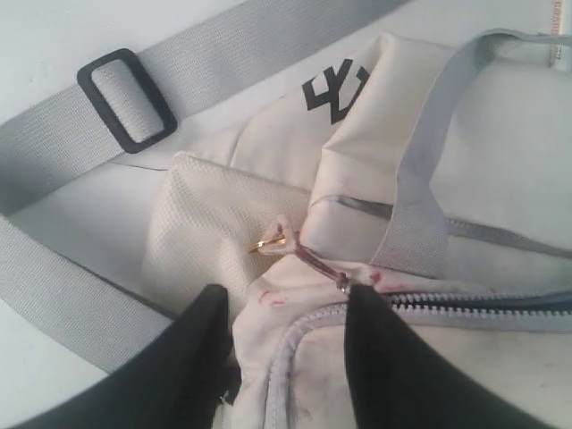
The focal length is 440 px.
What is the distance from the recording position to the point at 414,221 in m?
0.20

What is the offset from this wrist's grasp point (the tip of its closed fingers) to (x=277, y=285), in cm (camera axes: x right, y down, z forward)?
(-0.5, 1.3, 9.5)

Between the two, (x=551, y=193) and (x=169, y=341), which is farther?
(x=551, y=193)

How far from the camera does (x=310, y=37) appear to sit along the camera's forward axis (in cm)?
23.8

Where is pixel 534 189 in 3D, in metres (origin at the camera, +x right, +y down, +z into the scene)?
(0.146, -0.003, 0.260)

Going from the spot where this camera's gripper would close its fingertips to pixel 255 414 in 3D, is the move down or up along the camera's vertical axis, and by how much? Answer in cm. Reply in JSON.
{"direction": "down", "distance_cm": 6.8}

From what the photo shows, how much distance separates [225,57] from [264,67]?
0.02 metres

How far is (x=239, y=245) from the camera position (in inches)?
8.91

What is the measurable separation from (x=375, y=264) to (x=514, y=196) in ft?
0.37

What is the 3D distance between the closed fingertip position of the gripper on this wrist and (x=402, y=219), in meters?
0.10

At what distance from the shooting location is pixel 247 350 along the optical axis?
0.682 ft

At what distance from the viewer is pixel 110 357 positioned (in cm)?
20.2

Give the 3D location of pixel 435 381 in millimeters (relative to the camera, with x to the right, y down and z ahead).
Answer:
(25, 31, 74)

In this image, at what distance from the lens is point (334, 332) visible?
0.672 ft

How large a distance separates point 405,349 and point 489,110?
0.20 m

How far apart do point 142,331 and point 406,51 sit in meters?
0.20

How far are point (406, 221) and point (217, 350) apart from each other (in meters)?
0.12

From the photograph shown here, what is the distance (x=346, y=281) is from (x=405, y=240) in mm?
32

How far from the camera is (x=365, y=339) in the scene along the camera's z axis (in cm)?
9.8

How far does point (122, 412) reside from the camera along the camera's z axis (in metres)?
0.06

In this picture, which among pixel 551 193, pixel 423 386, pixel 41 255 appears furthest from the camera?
pixel 551 193

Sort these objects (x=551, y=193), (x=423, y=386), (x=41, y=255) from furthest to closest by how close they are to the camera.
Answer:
(x=551, y=193) > (x=41, y=255) > (x=423, y=386)

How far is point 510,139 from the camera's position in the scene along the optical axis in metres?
0.26

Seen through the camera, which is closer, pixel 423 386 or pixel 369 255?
pixel 423 386

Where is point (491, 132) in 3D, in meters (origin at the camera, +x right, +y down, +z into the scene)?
(0.117, -0.035, 0.252)

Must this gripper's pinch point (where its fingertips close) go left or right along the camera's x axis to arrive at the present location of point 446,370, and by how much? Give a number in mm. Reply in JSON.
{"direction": "right", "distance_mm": 27}
